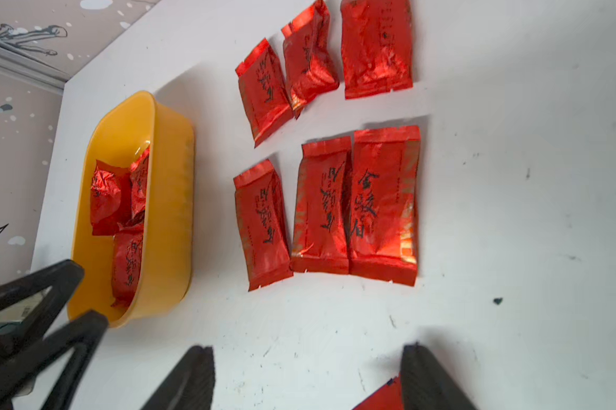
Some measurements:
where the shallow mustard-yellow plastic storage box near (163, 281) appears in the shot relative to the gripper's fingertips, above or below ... above
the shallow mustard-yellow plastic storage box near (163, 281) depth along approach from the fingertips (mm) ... 199
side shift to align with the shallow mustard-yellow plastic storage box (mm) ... 140 to the left
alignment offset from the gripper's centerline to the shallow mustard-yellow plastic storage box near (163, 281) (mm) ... 140 to the left and 167 down
